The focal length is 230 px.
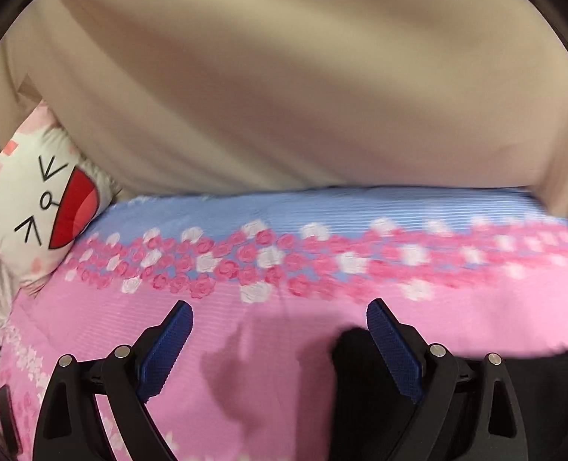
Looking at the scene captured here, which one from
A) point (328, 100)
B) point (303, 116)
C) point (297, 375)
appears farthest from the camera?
point (303, 116)

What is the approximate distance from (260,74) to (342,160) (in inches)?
6.28

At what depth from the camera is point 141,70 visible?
0.672 ft

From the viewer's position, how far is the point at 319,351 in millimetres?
202

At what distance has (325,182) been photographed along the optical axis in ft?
1.19

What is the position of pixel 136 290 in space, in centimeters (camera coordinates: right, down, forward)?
(-21.3, 8.5, 27.7)

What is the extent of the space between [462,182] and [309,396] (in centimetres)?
39.0

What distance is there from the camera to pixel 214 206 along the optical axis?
1.324 feet

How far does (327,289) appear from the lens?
10.14 inches

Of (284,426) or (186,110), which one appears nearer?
(284,426)

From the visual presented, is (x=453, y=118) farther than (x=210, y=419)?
Yes

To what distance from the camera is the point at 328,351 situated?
201 mm

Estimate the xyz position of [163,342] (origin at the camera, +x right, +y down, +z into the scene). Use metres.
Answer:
(-0.049, 0.045, 0.077)

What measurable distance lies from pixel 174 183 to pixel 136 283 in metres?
0.20

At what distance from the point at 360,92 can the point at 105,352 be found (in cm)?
42.6

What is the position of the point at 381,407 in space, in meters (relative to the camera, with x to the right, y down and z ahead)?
(0.084, 0.148, 0.139)

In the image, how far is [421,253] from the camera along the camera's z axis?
0.28m

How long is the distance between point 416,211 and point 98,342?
516 millimetres

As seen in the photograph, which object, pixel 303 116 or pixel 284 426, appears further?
pixel 303 116

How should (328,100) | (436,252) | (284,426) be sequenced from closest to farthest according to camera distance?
(284,426)
(328,100)
(436,252)

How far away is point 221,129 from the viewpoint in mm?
286

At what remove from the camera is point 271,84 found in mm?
204

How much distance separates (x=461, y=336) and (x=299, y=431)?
0.643 ft
